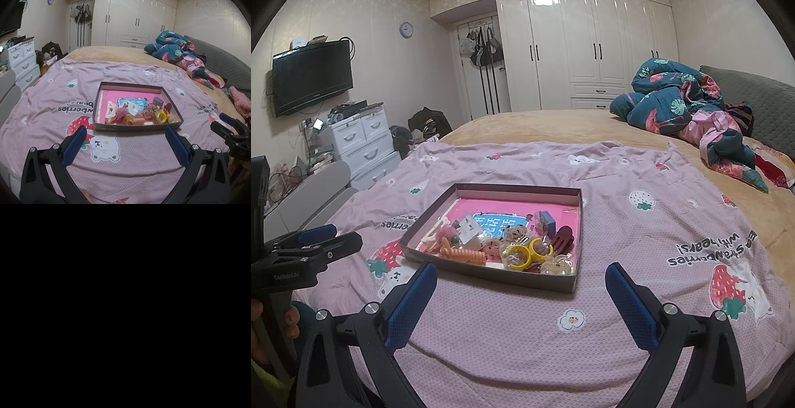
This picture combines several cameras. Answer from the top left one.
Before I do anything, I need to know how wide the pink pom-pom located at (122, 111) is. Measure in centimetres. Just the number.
4
